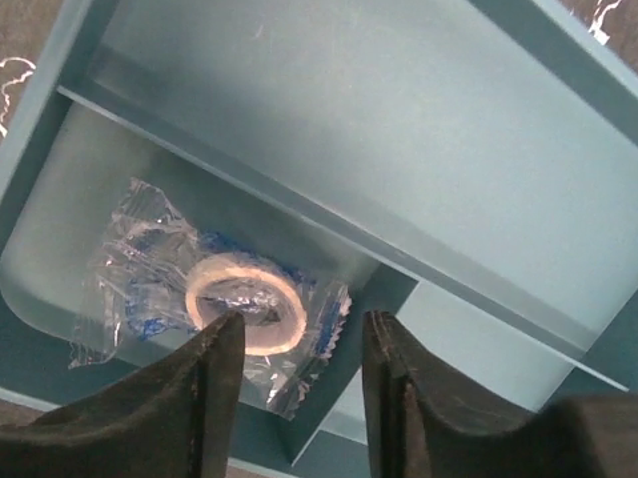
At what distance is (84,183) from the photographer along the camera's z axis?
144 millimetres

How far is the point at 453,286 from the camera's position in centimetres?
17.9

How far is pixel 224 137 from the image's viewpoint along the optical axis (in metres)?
0.15

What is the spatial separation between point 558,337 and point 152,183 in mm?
161

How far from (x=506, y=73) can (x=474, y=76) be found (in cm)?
1.1

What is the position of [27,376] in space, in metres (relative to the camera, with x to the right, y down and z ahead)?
(-0.078, 0.037, 0.139)

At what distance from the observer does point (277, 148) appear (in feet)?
0.50

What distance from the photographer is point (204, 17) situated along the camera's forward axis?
0.447 feet

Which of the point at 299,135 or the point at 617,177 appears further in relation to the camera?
the point at 617,177

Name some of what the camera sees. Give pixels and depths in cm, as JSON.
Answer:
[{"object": "tray", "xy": [437, 96], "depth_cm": 15.7}]

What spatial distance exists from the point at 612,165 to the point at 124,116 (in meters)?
0.16

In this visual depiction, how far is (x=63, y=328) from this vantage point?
158mm

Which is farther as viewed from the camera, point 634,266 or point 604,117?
point 634,266

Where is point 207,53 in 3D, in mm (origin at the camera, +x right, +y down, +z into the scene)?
(-29, -48, 139)

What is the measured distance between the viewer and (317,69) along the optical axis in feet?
0.48

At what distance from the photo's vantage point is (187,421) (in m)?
0.08

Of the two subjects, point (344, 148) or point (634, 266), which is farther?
point (634, 266)

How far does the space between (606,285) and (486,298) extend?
0.05m
